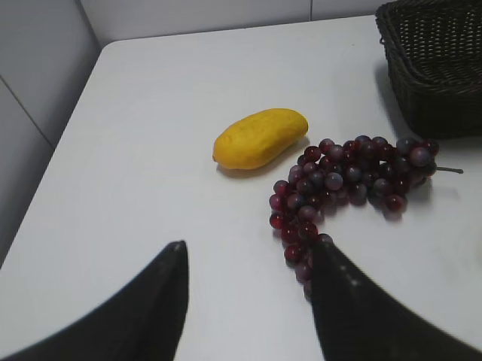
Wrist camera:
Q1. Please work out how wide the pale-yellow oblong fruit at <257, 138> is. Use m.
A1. 0.062 m

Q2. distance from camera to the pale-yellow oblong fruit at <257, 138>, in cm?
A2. 44.9 cm

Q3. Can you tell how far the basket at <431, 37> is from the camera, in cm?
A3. 53.9 cm

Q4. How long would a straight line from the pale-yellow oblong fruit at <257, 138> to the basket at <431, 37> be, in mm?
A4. 311 mm

